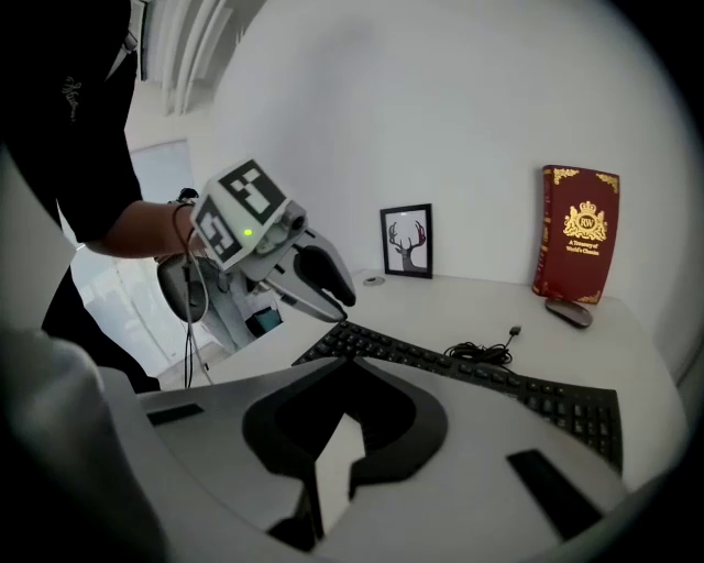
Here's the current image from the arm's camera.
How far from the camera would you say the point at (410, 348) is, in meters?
0.218 m.
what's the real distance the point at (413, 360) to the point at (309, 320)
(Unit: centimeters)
24.7 cm.
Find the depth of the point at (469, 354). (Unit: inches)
7.4 in.
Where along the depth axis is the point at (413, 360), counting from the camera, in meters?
0.198 m.
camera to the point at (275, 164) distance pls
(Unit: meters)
0.680 m.
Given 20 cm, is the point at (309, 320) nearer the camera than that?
Nope.
